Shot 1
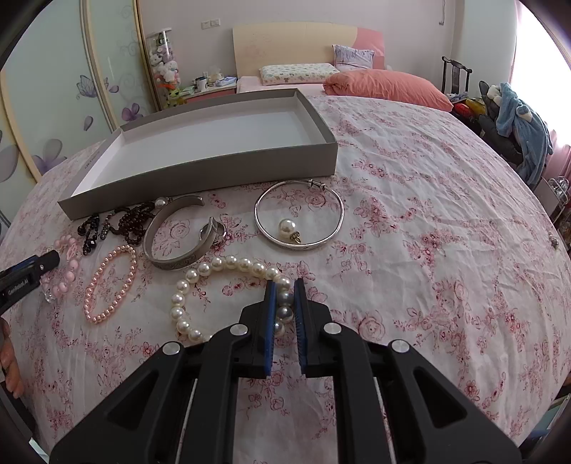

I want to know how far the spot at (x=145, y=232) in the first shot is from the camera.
about 6.4 inches
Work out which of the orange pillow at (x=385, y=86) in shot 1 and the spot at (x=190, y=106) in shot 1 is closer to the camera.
the spot at (x=190, y=106) in shot 1
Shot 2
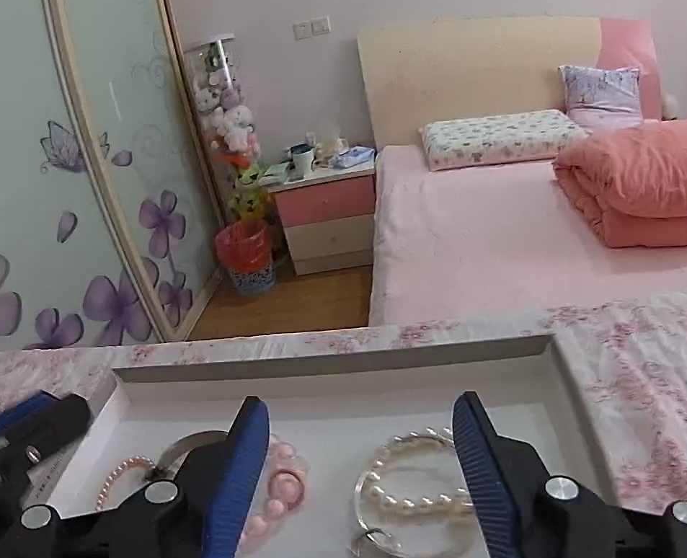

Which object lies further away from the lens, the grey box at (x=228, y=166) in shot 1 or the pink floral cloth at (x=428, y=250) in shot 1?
the grey box
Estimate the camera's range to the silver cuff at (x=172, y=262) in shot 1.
about 5.3 inches
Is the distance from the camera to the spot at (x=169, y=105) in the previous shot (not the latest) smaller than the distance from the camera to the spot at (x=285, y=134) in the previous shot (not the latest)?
no
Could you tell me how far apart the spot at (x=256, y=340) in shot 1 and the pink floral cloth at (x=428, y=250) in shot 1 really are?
about 5.5 inches
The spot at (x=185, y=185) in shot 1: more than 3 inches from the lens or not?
yes
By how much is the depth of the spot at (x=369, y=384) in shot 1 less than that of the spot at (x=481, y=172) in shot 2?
58.1 inches
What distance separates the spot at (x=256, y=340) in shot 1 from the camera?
about 2.8 inches
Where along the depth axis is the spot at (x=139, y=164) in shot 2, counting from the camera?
about 64.2 inches
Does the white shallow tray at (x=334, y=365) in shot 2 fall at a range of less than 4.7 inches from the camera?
no
